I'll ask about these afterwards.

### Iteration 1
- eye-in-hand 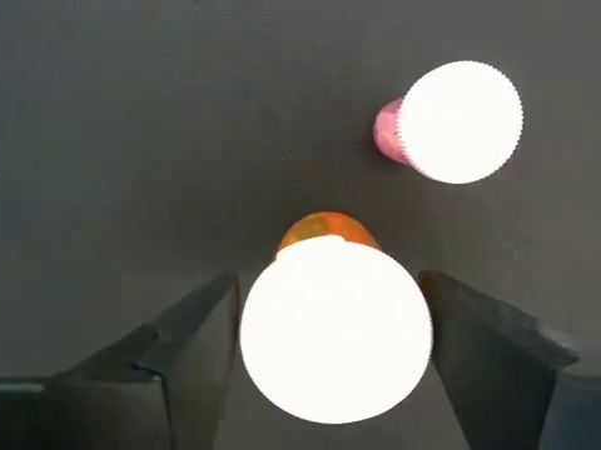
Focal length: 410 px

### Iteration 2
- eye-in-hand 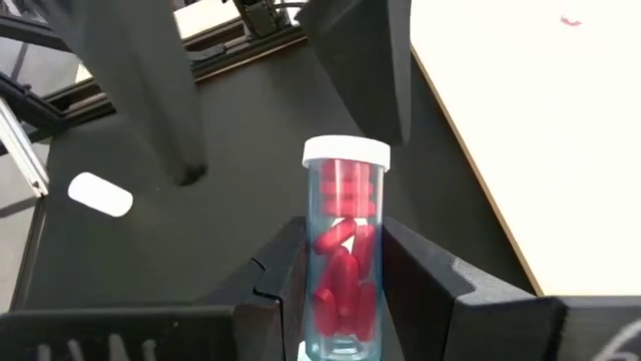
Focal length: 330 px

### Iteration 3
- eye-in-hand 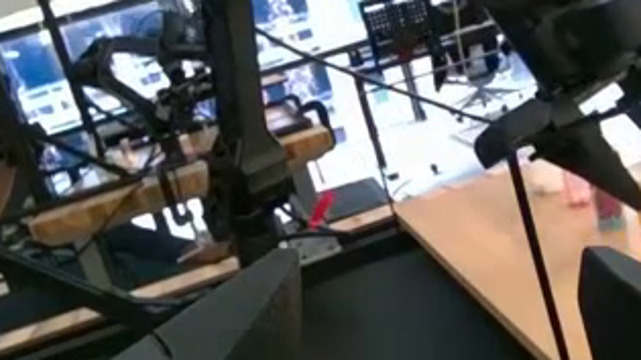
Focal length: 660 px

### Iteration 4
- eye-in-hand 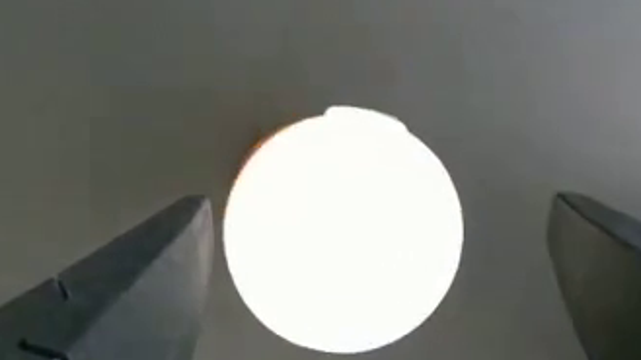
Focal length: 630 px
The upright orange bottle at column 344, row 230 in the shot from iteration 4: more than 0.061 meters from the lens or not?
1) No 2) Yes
2)
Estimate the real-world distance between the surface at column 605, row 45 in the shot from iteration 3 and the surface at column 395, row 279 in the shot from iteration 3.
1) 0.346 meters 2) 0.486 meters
1)
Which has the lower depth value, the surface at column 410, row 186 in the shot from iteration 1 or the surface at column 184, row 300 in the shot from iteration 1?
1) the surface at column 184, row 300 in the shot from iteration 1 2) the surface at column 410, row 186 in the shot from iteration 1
1)
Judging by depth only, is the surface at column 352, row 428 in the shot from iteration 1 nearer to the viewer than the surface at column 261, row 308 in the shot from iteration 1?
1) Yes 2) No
2)
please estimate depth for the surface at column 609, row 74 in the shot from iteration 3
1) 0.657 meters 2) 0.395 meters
2)
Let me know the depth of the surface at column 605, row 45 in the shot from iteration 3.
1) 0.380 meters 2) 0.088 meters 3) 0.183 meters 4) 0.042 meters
1)
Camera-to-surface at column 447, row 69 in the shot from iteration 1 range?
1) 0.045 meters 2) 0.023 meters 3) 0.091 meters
3)
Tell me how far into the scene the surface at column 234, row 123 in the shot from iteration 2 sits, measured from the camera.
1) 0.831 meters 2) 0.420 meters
2)
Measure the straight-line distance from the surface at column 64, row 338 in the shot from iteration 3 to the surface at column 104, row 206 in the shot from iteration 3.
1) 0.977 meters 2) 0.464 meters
1)
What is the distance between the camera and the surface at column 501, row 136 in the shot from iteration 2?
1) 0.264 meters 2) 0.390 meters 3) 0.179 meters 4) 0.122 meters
1)
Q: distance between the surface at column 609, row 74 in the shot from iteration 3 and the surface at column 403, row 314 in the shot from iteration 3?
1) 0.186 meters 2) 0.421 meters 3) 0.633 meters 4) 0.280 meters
4)
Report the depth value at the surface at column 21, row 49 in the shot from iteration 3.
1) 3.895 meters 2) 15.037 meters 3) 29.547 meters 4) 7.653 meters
1)
